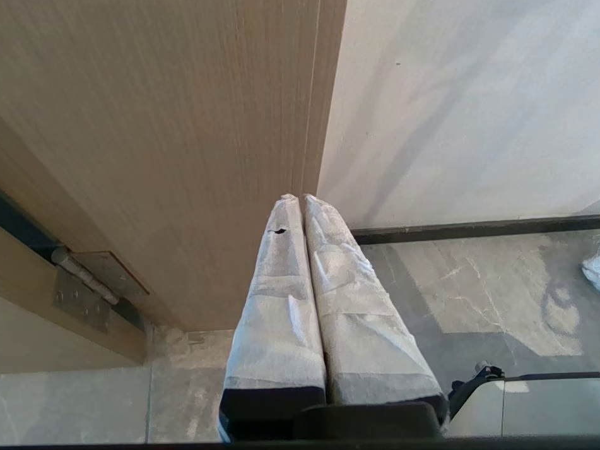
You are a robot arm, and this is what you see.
Operator: Need to know how much deeper the metal hinge seen at [91, 288] is than the spot at [35, 62].
[a] 290 mm
[b] 203 mm
Robot: a
Operator: The spot at [414, 71] closer than 300 mm to the lens?
[a] Yes
[b] No
Robot: b
Operator: Estimate the camera's range to the spot at [214, 56].
[a] 83 mm
[b] 212 mm
[c] 339 mm
[d] 133 mm
Robot: b
Operator: Checking: how far is the spot at [12, 360] from my camera right now?
[a] 570 mm
[b] 891 mm
[c] 233 mm
[d] 364 mm
Robot: a
Operator: Of the spot at [553, 297] and the spot at [558, 57], which has the smaller depth?
[a] the spot at [558, 57]
[b] the spot at [553, 297]
Robot: a
Operator: Calculate the distance from the spot at [12, 360] to the metal hinge seen at [91, 288].
[a] 314 mm
[b] 215 mm
Robot: b
Operator: Say the depth of the spot at [374, 76].
[a] 131 mm
[b] 449 mm
[c] 831 mm
[d] 243 mm
Robot: b
